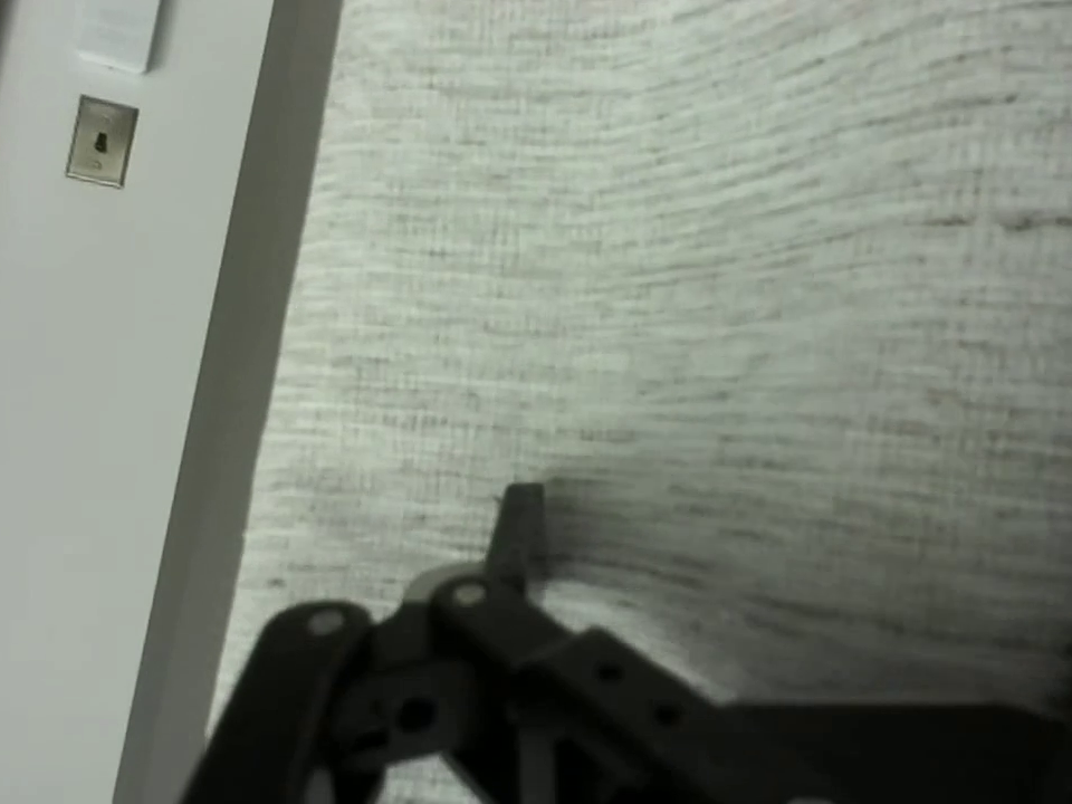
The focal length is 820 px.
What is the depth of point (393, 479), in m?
0.163
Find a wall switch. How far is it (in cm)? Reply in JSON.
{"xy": [105, 121], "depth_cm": 111.3}
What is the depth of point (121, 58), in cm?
111.3
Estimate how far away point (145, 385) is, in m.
1.133
